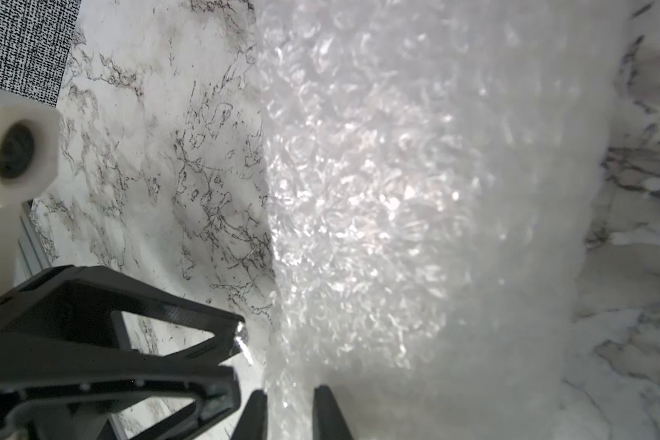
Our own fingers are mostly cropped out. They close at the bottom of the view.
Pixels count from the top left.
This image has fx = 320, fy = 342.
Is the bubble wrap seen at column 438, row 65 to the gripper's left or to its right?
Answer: Right
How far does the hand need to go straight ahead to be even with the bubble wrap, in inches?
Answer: 0.5 in
